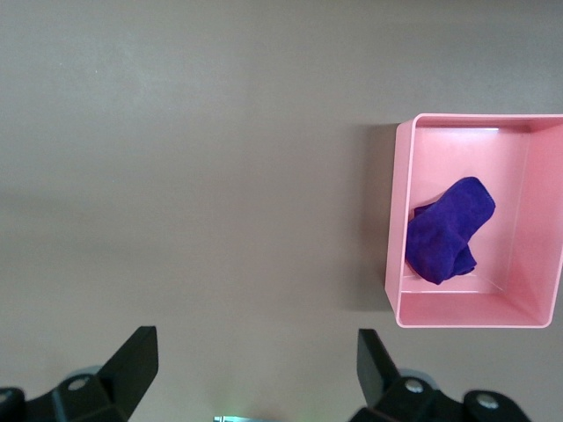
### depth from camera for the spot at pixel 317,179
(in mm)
575

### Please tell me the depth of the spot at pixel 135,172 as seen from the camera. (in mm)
576

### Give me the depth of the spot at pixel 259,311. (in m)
0.631

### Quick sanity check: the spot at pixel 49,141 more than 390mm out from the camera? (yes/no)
yes

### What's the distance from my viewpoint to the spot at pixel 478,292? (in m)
0.614

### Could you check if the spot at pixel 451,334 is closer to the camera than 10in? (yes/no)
no

